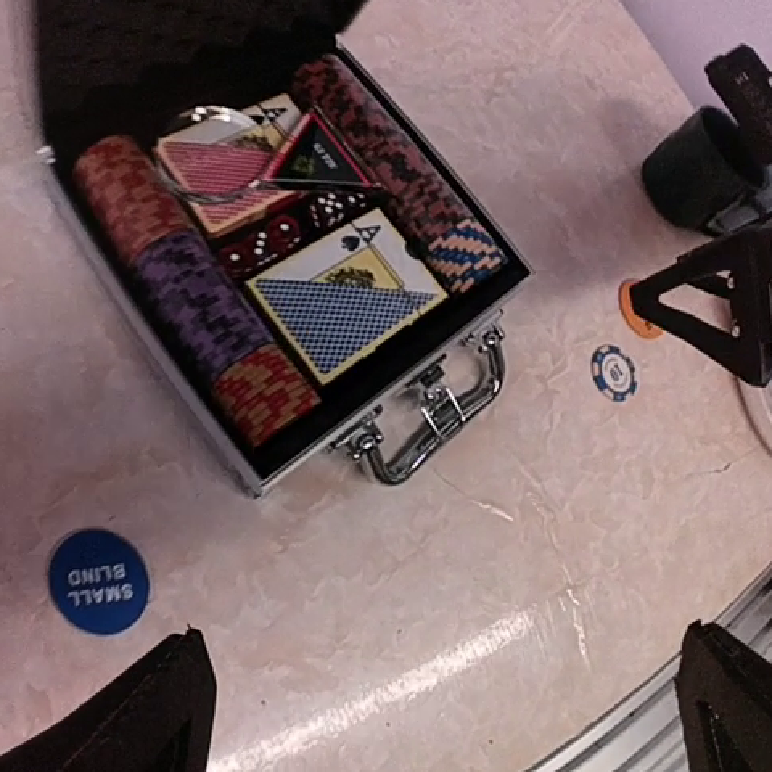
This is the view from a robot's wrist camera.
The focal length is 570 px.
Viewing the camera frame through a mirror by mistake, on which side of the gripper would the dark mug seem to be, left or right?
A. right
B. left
B.
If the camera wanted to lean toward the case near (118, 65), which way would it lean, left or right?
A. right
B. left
B.
